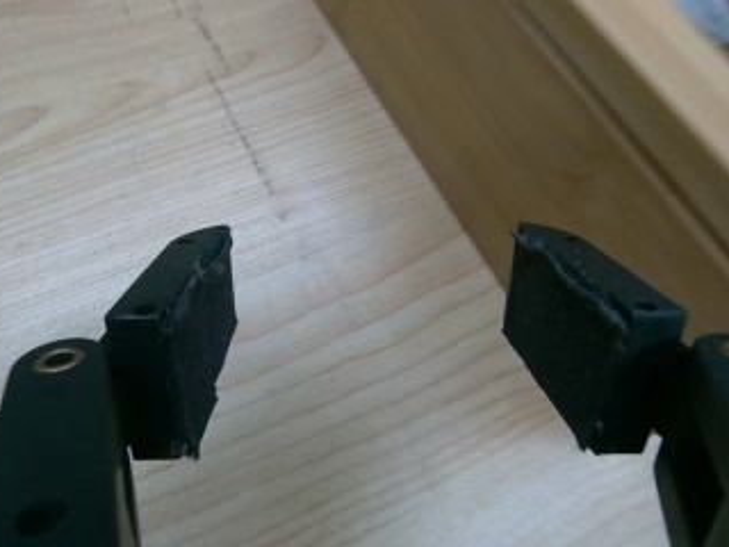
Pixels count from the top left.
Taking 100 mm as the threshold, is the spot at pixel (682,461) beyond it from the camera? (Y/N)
N.

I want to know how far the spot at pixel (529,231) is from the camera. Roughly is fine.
101 mm.

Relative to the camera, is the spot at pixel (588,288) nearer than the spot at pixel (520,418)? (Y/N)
Y.

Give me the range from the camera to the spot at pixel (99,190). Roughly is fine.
164 mm.

